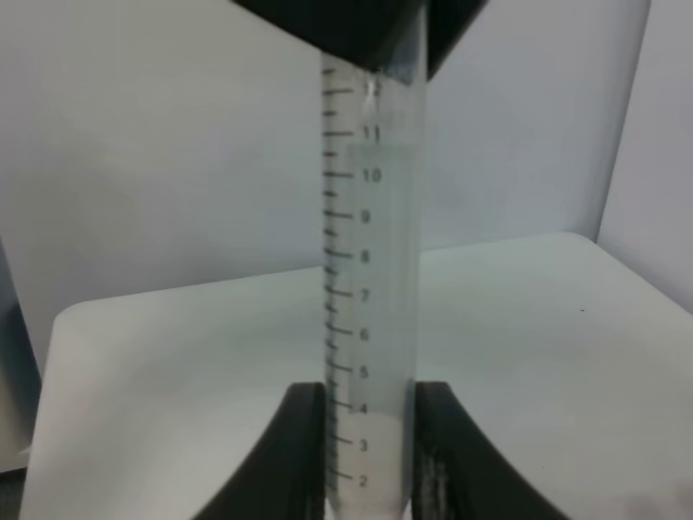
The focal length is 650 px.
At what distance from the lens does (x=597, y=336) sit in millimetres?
595

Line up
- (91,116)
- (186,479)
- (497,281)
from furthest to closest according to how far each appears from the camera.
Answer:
1. (497,281)
2. (91,116)
3. (186,479)

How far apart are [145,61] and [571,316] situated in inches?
17.63

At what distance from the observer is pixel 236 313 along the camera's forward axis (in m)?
0.629

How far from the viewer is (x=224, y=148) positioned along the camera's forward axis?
60.9 cm

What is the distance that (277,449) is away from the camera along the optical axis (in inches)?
3.64

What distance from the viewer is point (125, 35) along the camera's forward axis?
1.776 feet

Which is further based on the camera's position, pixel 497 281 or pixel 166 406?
pixel 497 281

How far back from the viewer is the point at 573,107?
68.2 cm

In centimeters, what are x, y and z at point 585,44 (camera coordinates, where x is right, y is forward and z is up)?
(23.7, 64.8, 21.6)

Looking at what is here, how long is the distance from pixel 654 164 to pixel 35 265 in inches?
24.23

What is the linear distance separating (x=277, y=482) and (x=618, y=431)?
1.531 feet

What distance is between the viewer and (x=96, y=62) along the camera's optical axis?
21.51 inches

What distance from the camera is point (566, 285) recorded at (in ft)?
2.209

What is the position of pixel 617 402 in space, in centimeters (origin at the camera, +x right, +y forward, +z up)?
(21.5, 51.7, -10.9)

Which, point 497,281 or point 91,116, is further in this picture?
point 497,281

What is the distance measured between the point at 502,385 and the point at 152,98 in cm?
38.5
